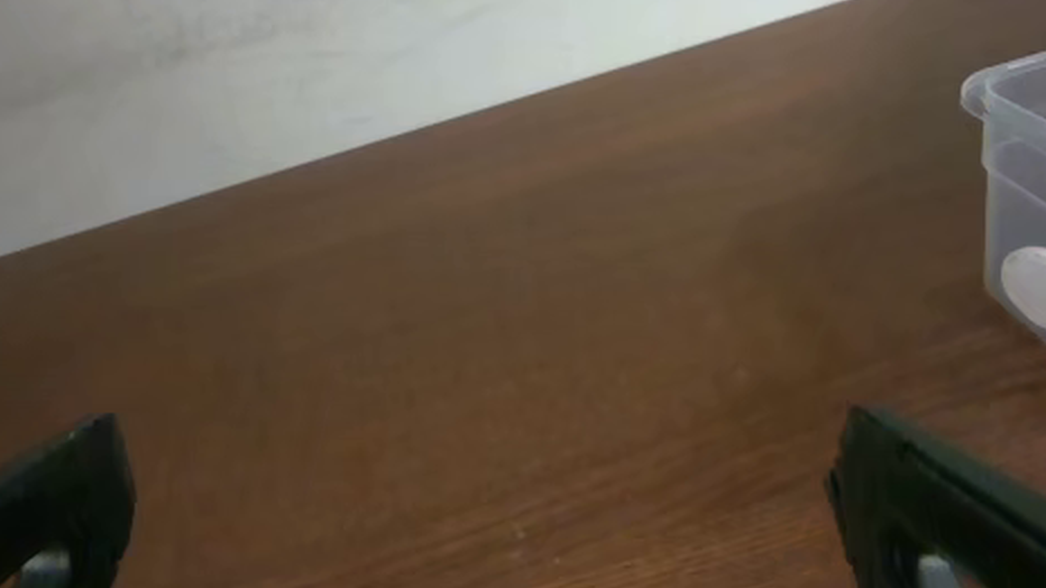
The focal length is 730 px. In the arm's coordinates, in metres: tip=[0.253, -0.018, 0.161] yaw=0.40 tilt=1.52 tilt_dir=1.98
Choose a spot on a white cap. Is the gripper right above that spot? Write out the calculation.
White cap: at (1042, 279)
Spot straight below the gripper: below the picture
Error right in the picture ≈ 0.183 m
Error up in the picture ≈ 0.156 m
Picture right, in the arm's axes = (cos(yaw), sin(yaw)) = (cos(0.40), sin(0.40)) = (0.921, 0.389)
Picture up, in the arm's axes = (-sin(yaw), cos(yaw)) = (-0.389, 0.921)
Move = error right × picture right + error up × picture up = 0.183 × (0.921, 0.389) + 0.156 × (-0.389, 0.921) = (0.108, 0.215) m
Goal = tip + move = (0.253, -0.018) + (0.108, 0.215) = (0.361, 0.197) m
Length of the move = √(0.108² + 0.215²) = 0.241 m
Lined up (within 0.02 m)? 0.241 ≥ 0.02, so no
